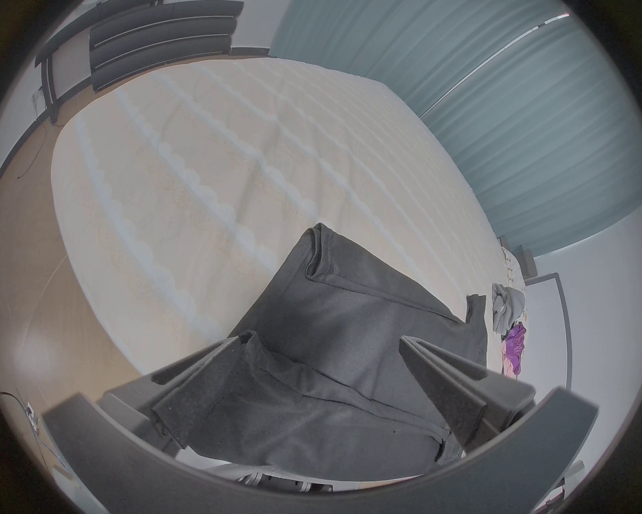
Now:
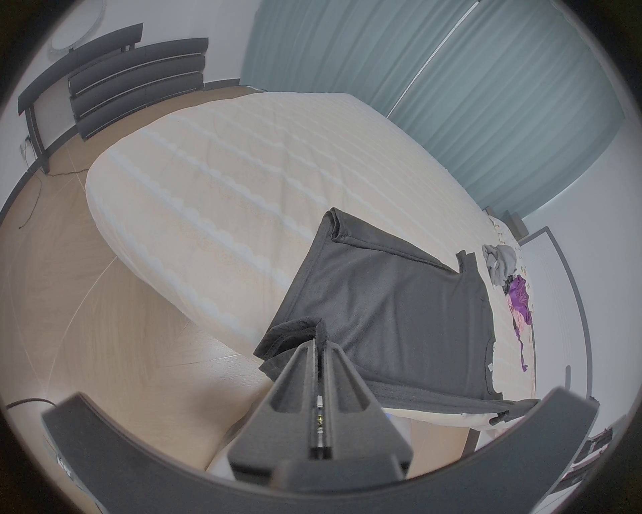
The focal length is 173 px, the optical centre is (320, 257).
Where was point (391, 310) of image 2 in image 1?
[369, 383]
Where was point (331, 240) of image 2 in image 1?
[304, 278]
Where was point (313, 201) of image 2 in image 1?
[295, 206]
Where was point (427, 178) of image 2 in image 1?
[452, 195]
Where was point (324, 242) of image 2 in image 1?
[292, 278]
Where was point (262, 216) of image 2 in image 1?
[205, 223]
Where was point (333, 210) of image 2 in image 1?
[319, 228]
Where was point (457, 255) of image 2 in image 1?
[468, 299]
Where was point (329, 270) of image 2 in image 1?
[288, 326]
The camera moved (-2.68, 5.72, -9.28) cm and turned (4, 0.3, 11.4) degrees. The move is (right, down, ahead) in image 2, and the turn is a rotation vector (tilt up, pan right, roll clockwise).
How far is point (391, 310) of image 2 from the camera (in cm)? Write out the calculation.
In image 1: (369, 383)
Lens distortion: too large to triangulate
Estimated depth: about 24.6 cm
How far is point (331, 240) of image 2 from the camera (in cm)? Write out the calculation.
In image 1: (304, 278)
Lens distortion: small
Corrected for the turn = (304, 278) rotated by (-4, -0.3, -11.4) degrees = (309, 293)
Disparity in y = 293 - 240 = 53 px
Pixels from centre = 293 - 257 = 36 px
Depth = (focal length * move down - pixels from centre * move ahead) / disparity = (173 * 5.72 - 36 * (-9.28)) / 53 = (989.56 - (-334.08)) / 53 = 1323.64 / 53 = 25.0 cm
